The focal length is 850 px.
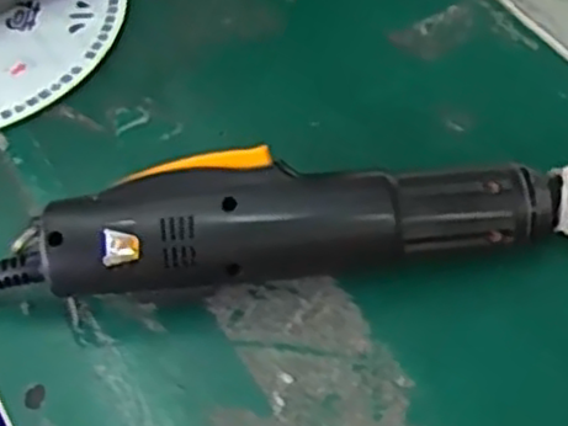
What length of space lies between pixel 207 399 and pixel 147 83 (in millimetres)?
164

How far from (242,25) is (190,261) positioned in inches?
6.00

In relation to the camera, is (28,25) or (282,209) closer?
(282,209)

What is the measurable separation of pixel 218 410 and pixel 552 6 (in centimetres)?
26.5

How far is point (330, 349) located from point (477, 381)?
57 mm

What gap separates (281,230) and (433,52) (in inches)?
6.06

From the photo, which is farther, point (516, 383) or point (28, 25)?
point (28, 25)

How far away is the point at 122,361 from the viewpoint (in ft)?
1.109

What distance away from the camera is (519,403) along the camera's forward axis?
31.9 centimetres

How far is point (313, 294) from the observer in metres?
0.347

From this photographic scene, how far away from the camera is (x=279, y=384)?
0.326m

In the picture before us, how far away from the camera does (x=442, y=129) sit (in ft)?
1.295

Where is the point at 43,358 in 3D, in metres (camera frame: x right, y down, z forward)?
(-0.093, 0.056, 0.335)

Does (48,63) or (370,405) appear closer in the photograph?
(370,405)

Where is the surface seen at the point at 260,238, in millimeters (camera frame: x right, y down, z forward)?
(-9, 9, 322)

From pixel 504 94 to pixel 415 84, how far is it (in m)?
0.043

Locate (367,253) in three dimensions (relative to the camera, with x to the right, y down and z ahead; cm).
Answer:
(3.3, 1.6, 33.2)

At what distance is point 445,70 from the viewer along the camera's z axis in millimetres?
415

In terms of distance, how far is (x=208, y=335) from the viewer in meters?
0.341

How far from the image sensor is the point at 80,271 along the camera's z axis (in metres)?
0.323

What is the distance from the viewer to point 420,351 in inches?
12.99
